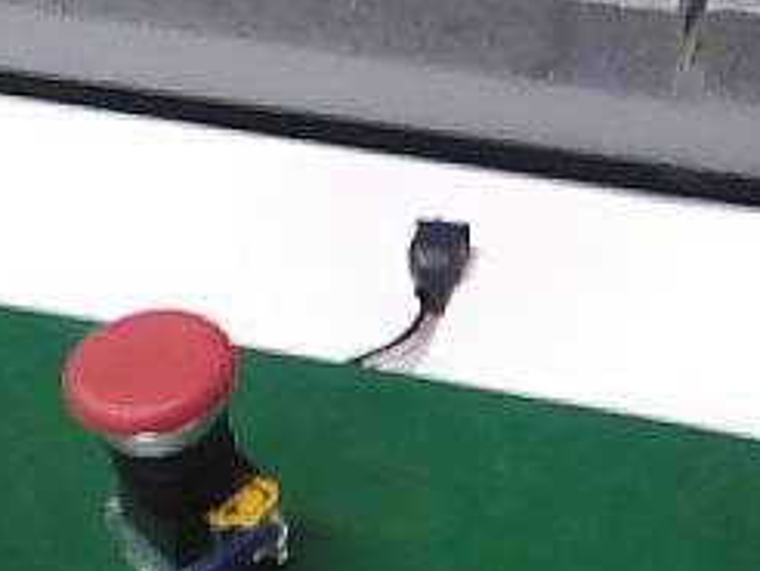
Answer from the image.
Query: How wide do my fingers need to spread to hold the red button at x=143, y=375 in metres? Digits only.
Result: 0.036
